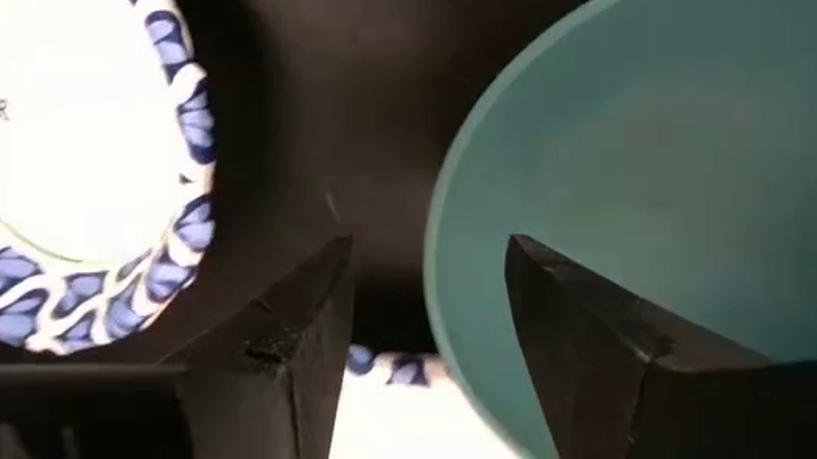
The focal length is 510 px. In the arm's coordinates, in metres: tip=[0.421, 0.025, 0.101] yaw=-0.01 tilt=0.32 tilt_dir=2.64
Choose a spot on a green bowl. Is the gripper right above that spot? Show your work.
Green bowl: pixel (708, 165)
Going straight down, the gripper lands at: (468, 225)
Gap right in the image: about 0.071 m
Gap up in the image: about 0.012 m
Image right, in the arm's axes = (cos(yaw), sin(yaw)) = (cos(-0.01), sin(-0.01)) = (1.000, -0.010)
Image up, in the arm's axes = (-sin(yaw), cos(yaw)) = (0.010, 1.000)
Move = gap right * image right + gap up * image up = 0.071 * (1.000, -0.010) + 0.012 * (0.010, 1.000) = (0.071, 0.011) m
Goal = tip + move = (0.421, 0.025) + (0.071, 0.011) = (0.492, 0.036) m
Length of the move = sqrt(0.071^2 + 0.011^2) = 0.072 m
Lined up (within 0.02 m)? 0.072 >= 0.02, so no
